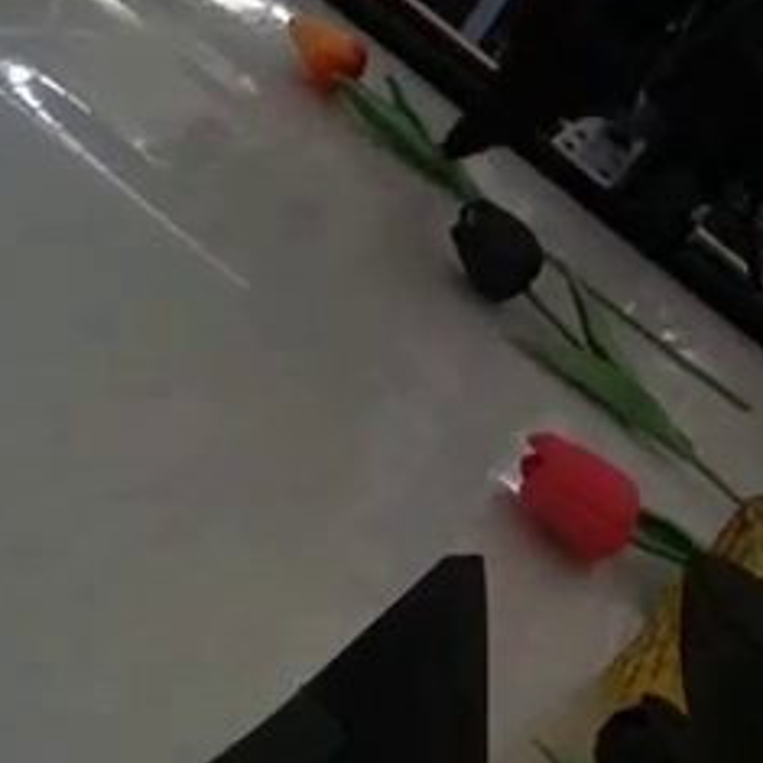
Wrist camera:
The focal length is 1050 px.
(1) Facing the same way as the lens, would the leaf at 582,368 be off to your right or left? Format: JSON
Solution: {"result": "right"}
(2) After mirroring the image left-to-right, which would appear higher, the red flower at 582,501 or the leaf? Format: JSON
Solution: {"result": "the leaf"}
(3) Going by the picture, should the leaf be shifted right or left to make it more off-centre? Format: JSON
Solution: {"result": "right"}
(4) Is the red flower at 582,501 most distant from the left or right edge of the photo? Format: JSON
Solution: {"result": "left"}
